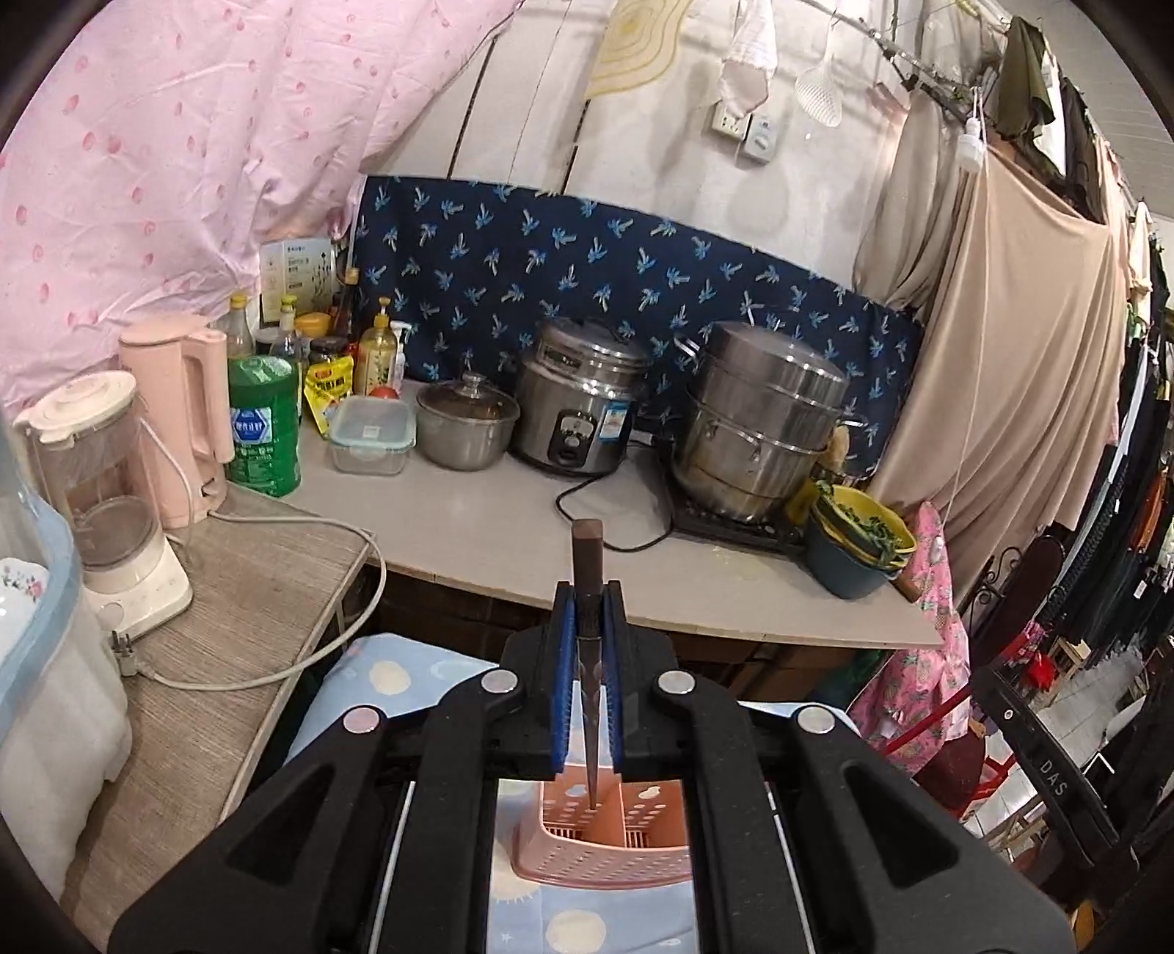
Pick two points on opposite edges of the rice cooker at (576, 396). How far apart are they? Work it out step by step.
Actual size: about 22.5 cm
Endpoints: (517, 381), (636, 412)
Apparent size = sqrt((636 - 517)^2 + (412 - 381)^2) = 123 px
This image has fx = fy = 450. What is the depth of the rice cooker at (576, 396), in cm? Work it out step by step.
Distance from the camera = focal length * actual size / apparent size = 450 * 22.5 / 123 = 82.3 cm
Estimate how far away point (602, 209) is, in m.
0.852
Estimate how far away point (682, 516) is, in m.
0.774
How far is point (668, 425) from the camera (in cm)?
111.3
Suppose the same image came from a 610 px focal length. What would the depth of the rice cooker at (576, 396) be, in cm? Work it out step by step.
Distance from the camera = focal length * actual size / apparent size = 610 * 22.5 / 123 = 111.6 cm
